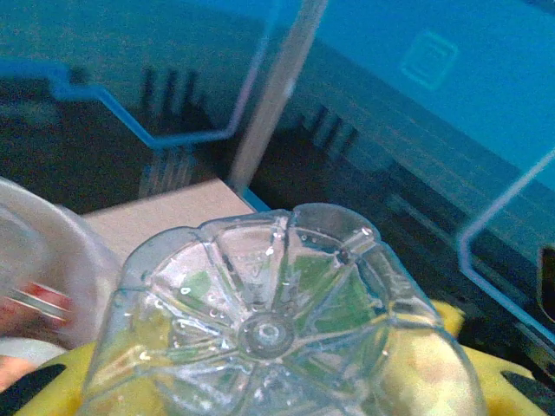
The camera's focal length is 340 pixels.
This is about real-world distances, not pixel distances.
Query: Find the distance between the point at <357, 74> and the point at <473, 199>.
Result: roughly 319mm
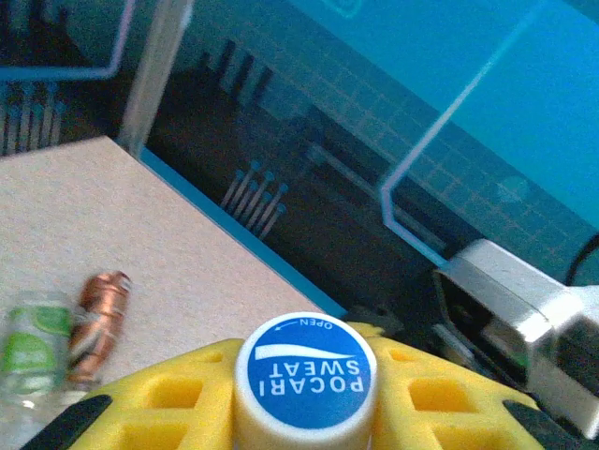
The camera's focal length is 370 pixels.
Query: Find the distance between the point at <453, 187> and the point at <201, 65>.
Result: roughly 509mm
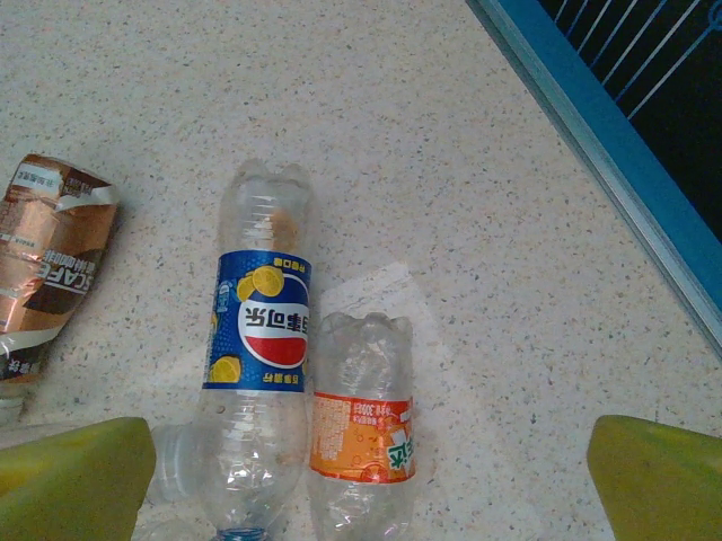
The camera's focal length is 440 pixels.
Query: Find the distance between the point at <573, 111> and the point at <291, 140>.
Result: roughly 224mm
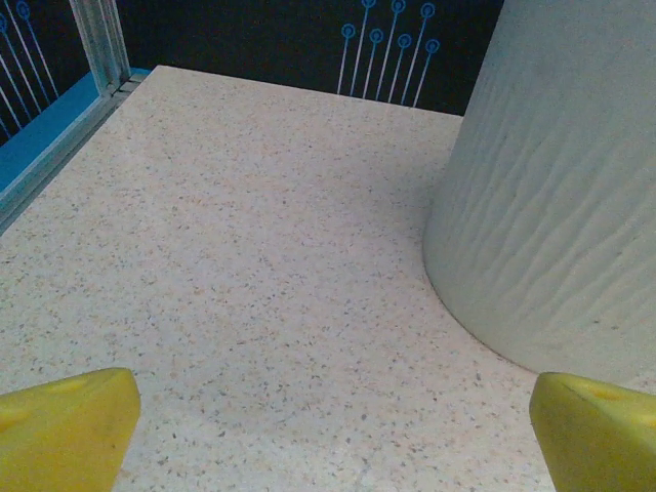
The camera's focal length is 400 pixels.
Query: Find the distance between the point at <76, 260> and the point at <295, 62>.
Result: roughly 379mm
